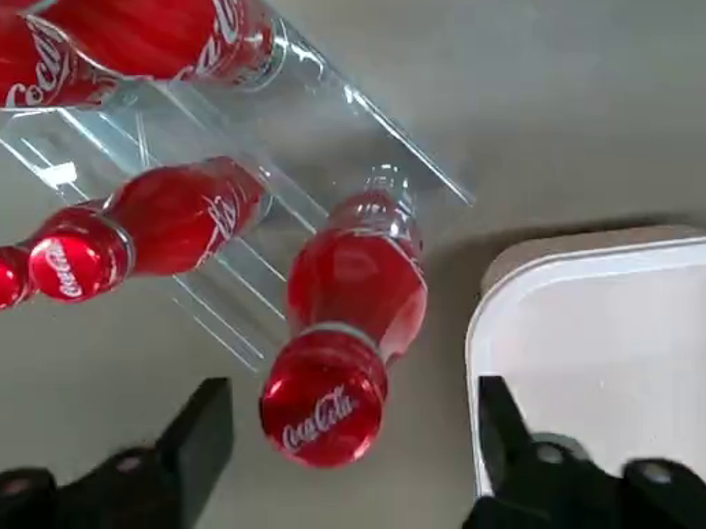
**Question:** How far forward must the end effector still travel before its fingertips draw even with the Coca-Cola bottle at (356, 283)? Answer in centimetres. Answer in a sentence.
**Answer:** The Coca-Cola bottle at (356, 283) lies ahead of the gripper tips, along the gripper axis, by 0.8 centimetres.

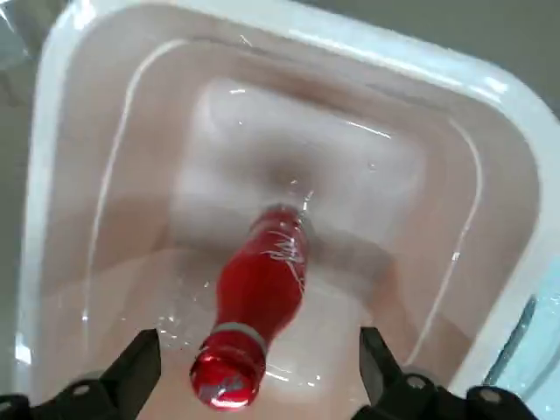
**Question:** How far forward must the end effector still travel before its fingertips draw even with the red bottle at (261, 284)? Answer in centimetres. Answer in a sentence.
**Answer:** The red bottle at (261, 284) lies ahead of the gripper tips, along the gripper axis, by 2.3 centimetres.

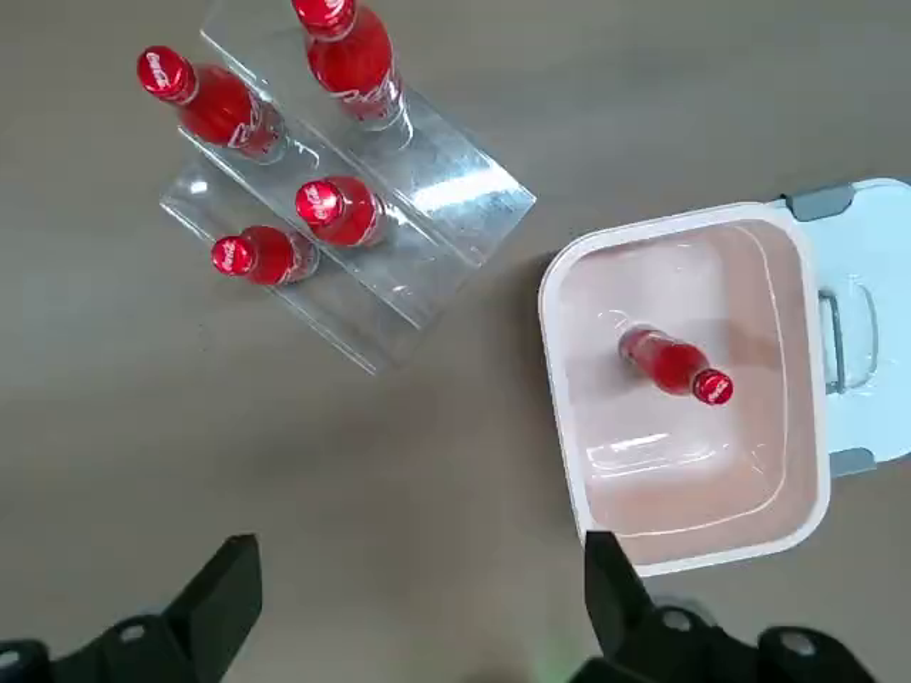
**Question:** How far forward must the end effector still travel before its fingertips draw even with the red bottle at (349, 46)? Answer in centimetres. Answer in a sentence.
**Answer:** The red bottle at (349, 46) lies ahead of the gripper tips, along the gripper axis, by 16.3 centimetres.

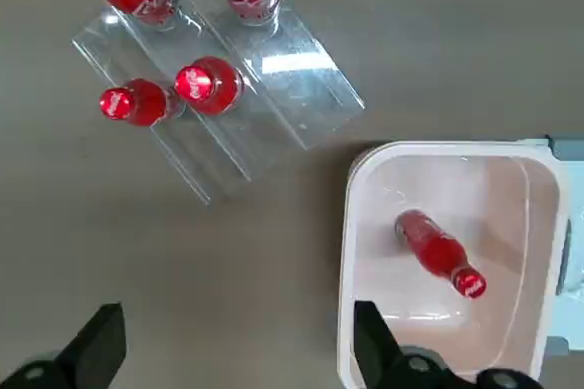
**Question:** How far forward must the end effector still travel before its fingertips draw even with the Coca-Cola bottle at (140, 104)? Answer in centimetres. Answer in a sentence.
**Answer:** The Coca-Cola bottle at (140, 104) lies ahead of the gripper tips, along the gripper axis, by 21.5 centimetres.

